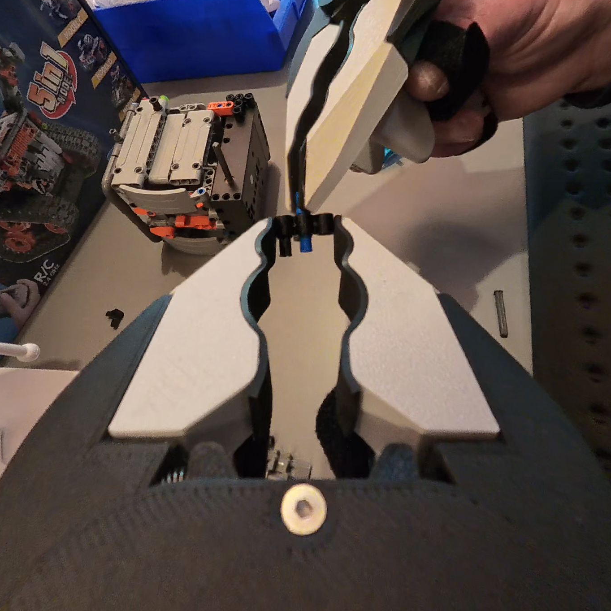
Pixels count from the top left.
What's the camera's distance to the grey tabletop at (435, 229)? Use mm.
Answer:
It's roughly 283 millimeters from the lens.
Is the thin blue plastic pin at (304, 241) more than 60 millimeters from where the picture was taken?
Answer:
yep
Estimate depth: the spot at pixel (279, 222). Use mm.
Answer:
The camera is 136 millimeters from the spot at pixel (279, 222).
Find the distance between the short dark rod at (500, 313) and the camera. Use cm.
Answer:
It's 24.5 centimeters away.
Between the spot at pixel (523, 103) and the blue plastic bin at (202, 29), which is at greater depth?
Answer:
The blue plastic bin at (202, 29) lies farther out.
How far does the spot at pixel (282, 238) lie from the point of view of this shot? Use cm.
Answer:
Its depth is about 14.1 centimeters.
